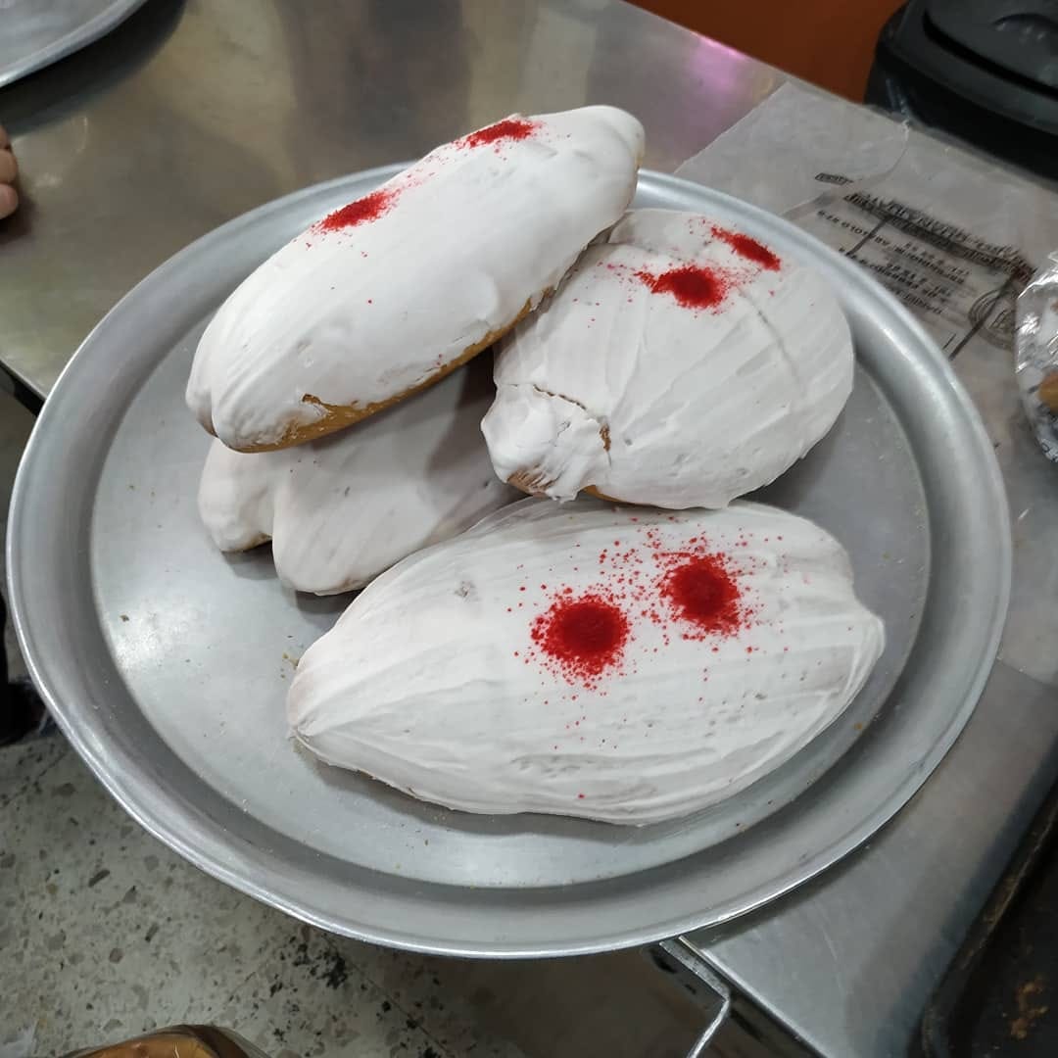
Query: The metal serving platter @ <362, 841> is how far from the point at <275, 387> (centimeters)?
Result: 18.1
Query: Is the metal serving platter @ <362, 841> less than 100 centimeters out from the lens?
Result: yes
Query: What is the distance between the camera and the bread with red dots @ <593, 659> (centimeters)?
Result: 50.3
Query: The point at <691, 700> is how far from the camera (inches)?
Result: 19.7
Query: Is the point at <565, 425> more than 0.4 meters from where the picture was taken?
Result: yes
